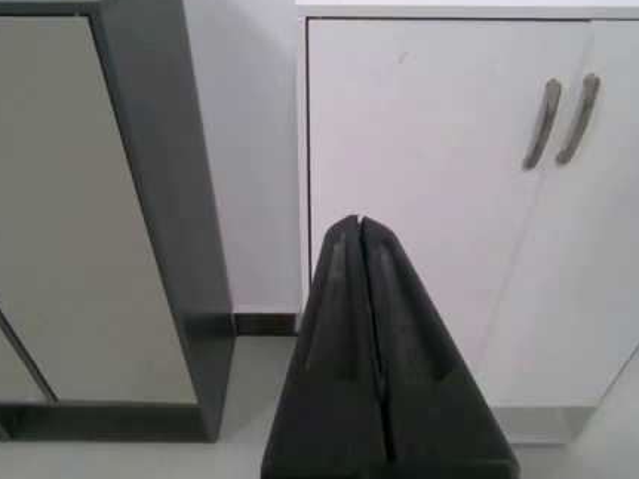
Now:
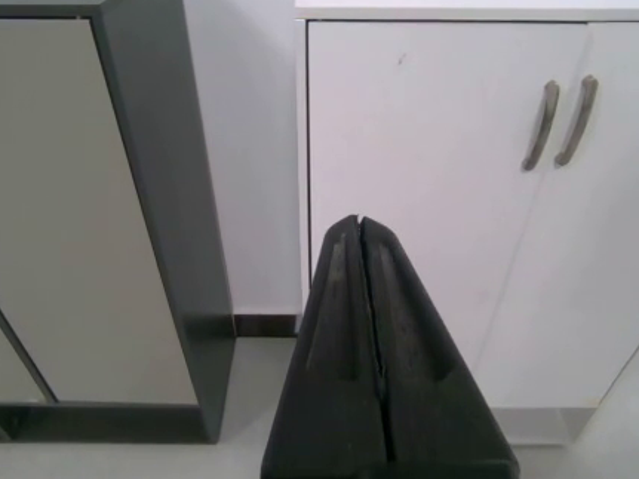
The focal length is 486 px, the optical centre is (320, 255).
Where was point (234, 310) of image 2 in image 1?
[234, 309]
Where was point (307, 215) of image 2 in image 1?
[307, 215]
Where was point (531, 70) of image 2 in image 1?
[532, 68]
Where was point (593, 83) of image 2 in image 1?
[595, 82]
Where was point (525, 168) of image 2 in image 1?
[526, 167]
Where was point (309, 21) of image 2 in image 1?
[309, 19]
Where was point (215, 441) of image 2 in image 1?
[215, 439]
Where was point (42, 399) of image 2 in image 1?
[41, 398]
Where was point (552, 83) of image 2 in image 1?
[553, 82]
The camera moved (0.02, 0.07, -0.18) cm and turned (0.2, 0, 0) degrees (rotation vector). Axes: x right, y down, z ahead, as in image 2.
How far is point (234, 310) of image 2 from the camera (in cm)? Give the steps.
Match in image 1: (234, 309)
Lens distortion: small
Without the rotation = (234, 309) rotated by (-0.2, 0, 0) degrees = (234, 311)
Disparity in y = 311 - 310 = 1 px, too small to triangulate
Estimated depth ≈ 103.7 cm
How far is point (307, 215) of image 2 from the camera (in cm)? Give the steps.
Match in image 1: (307, 215)
Lens distortion: small
Without the rotation = (307, 215) rotated by (-0.2, 0, 0) degrees = (307, 217)
Disparity in y = 217 - 215 = 2 px, too small to triangulate
Estimated depth ≈ 55.4 cm
